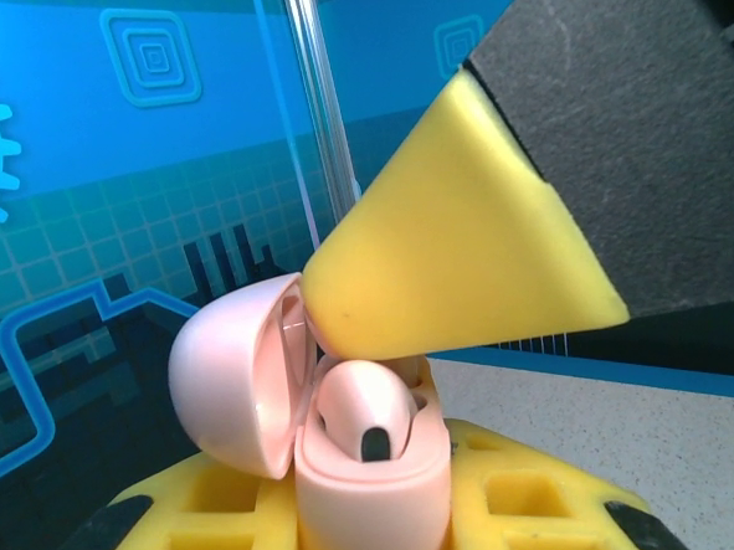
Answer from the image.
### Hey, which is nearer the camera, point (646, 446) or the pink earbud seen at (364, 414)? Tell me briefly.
It's the pink earbud seen at (364, 414).

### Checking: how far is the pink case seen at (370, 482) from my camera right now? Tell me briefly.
53 mm, roughly.

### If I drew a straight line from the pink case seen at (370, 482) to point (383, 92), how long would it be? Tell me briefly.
789 mm

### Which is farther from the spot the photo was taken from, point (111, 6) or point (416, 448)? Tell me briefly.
Point (111, 6) is deeper.

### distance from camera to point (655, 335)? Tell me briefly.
Roughly 667 mm.

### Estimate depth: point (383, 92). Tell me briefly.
Looks like 775 mm.

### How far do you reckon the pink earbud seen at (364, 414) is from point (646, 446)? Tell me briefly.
Best guess: 592 mm.

